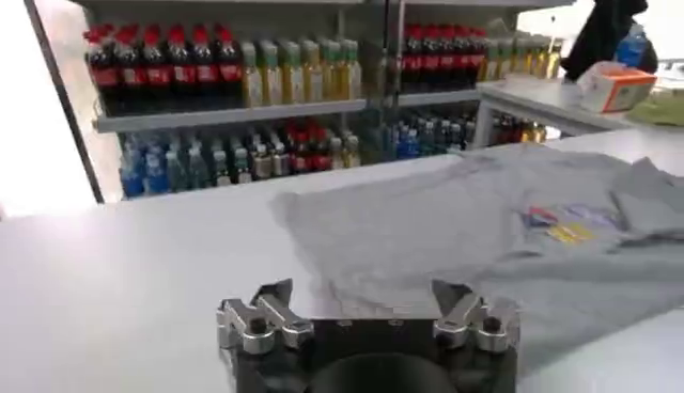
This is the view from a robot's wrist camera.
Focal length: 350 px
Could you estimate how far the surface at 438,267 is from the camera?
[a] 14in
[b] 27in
a
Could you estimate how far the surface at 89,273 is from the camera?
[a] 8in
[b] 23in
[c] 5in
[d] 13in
d
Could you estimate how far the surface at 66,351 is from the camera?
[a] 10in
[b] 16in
a
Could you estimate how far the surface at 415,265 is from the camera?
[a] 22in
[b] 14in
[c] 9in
b
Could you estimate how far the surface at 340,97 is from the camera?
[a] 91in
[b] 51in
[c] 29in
b
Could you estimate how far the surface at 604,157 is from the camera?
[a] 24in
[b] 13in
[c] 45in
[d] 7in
a
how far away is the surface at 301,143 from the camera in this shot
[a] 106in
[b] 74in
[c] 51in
c
